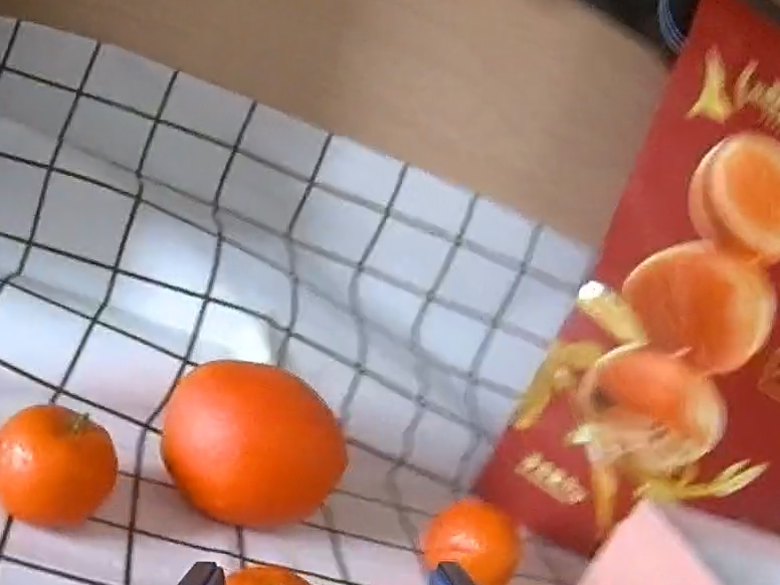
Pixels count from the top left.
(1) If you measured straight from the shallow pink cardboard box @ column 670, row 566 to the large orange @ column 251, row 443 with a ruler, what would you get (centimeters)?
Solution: Approx. 21 centimeters
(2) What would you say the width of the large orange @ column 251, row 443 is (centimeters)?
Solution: Approx. 8 centimeters
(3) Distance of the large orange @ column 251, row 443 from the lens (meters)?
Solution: Approx. 0.30 meters
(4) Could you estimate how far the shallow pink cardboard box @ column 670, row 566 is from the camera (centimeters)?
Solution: Approx. 33 centimeters
